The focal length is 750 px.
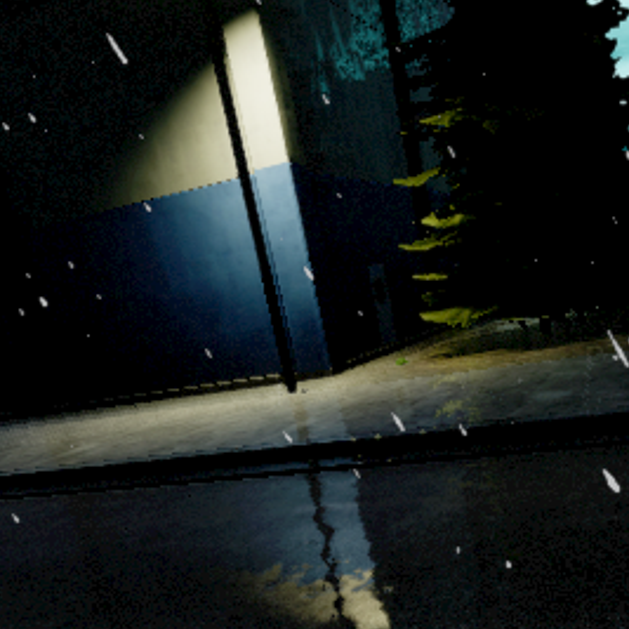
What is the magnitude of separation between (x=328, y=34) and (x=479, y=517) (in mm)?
20550

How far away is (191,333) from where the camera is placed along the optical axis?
22207 millimetres

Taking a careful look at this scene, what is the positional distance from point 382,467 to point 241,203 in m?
13.2

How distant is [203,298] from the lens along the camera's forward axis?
21.9m

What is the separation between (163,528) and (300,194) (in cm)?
1295

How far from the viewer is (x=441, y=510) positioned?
21.9 feet

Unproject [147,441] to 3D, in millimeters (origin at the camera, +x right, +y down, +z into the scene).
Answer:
(-2734, 2213, 13150)

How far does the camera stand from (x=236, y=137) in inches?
684

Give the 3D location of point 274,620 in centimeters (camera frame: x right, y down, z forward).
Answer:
(-29, 210, 499)

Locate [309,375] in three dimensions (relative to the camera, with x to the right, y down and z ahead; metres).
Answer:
(-0.05, 1.68, 20.09)

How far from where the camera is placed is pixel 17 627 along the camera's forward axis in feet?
19.8

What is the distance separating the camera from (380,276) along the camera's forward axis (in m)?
25.2

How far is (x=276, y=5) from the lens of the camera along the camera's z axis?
21.8m

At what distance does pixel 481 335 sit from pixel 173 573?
18.1 meters

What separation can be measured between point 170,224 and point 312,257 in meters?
4.35

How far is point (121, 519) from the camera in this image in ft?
29.6

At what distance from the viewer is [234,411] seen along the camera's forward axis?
1505 cm

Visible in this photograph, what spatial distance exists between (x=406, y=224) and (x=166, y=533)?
21.0m
